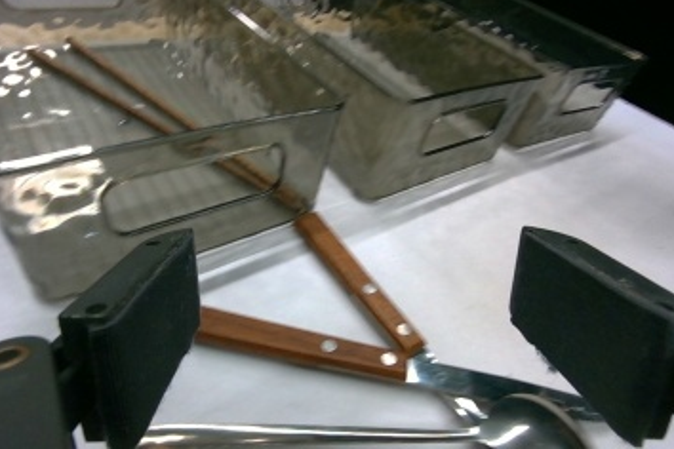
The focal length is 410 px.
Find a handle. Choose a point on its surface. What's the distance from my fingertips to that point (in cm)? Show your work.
Where the fingertips would meet: at (358, 248), depth ≈ 11.4 cm
Handle: at (229, 330), depth ≈ 18.1 cm
Forward = object depth - fingertip depth = 18.1 - 11.4 = 6.7 cm
Right of the fingertips ≈ -5.1 cm
Down from the fingertips ≈ 4.0 cm
Straight-line distance = sqrt(forward^2 + right^2 + down^2) = sqrt(6.7^2 + (-5.1)^2 + 4.0^2) = 9.3 cm
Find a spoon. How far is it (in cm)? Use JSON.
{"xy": [526, 423], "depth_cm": 17.0}
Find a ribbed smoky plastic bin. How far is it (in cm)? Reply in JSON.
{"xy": [99, 172], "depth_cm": 15.1}
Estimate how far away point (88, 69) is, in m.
0.326
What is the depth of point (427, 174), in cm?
29.3
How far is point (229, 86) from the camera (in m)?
0.302
